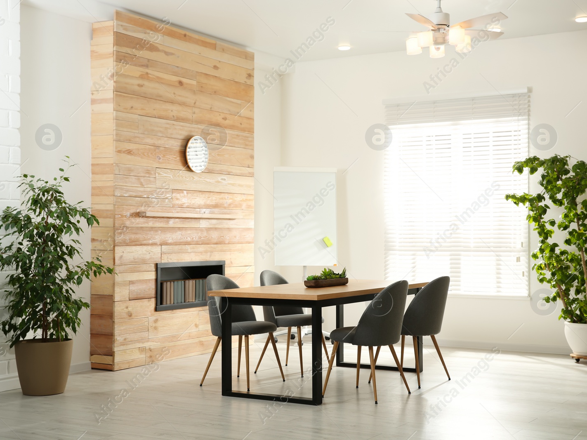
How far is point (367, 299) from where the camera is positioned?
16.2 ft

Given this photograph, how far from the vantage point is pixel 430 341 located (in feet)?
22.9

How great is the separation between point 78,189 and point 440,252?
3.75 m

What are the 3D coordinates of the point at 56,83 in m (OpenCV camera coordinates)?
(-1.96, -1.14, 5.40)

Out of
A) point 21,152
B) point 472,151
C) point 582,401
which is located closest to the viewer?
point 582,401

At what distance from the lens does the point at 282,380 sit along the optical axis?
5.07 m

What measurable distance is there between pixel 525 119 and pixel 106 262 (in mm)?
4328

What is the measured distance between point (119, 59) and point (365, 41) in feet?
8.74

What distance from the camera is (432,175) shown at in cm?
703

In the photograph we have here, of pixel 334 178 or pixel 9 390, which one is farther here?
pixel 334 178

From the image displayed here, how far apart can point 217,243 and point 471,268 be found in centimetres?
267

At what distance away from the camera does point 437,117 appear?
700 cm

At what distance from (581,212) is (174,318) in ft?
12.8

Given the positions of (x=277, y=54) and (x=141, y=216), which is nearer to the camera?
(x=141, y=216)

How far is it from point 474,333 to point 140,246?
11.5 ft

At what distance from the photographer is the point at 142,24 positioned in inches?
229

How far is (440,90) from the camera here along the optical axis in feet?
23.0

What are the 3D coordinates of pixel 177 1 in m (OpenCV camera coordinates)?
(-1.02, -1.91, 5.68)

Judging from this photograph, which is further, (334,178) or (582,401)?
(334,178)

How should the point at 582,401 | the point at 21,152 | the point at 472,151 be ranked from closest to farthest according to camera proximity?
the point at 582,401 < the point at 21,152 < the point at 472,151

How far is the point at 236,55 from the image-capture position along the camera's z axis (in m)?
6.89

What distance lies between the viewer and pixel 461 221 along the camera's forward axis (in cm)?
689

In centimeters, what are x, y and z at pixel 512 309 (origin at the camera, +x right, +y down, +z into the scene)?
(223, 91, 660)
